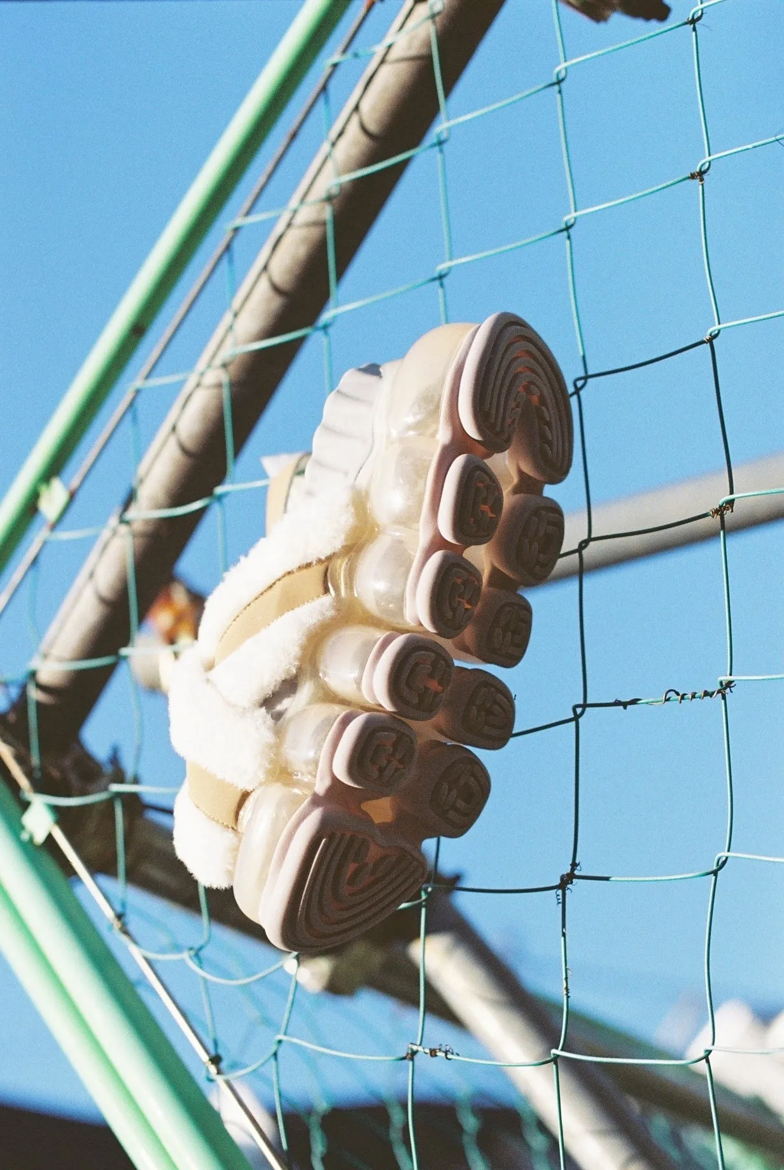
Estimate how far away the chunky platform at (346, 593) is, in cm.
165.4
